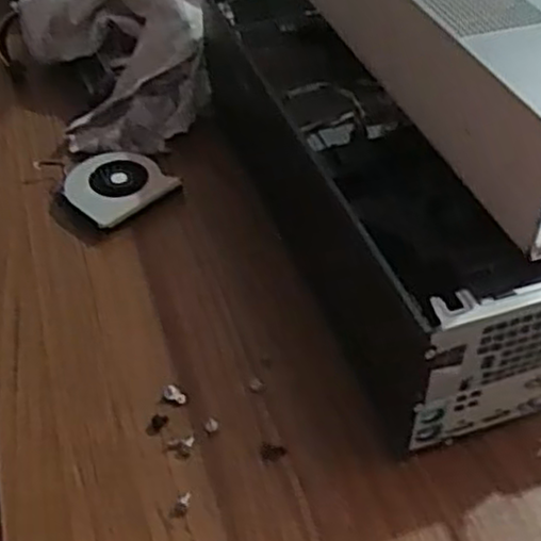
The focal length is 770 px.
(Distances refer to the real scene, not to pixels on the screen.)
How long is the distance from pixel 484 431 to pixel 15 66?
53.3cm

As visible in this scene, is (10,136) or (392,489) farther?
(10,136)

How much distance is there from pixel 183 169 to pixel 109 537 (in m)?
0.293

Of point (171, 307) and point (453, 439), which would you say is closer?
point (453, 439)

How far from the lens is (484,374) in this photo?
0.378 meters

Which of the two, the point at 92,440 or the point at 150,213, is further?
the point at 150,213

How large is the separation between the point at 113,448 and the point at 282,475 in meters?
0.093

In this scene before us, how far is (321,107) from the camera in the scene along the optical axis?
613mm

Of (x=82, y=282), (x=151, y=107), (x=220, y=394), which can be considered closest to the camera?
(x=220, y=394)

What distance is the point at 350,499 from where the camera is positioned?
394mm

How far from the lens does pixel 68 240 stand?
0.532 metres

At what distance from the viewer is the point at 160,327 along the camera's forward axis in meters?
0.470

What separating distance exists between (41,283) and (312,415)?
0.663ft

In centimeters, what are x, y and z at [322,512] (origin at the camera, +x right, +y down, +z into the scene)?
(2.6, 12.0, 38.9)

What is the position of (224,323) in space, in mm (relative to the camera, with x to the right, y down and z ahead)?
(-28, 32, 469)

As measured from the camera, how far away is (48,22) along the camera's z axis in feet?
2.234

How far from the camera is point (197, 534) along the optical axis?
0.383m

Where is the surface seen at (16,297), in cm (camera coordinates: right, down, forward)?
(-16.4, 1.7, 49.7)

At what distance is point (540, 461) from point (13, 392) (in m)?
0.294

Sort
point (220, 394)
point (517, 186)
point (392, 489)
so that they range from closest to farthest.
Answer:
1. point (517, 186)
2. point (392, 489)
3. point (220, 394)

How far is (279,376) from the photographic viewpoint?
44.8 centimetres

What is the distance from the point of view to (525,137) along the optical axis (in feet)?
1.119

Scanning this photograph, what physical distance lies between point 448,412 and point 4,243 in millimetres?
330
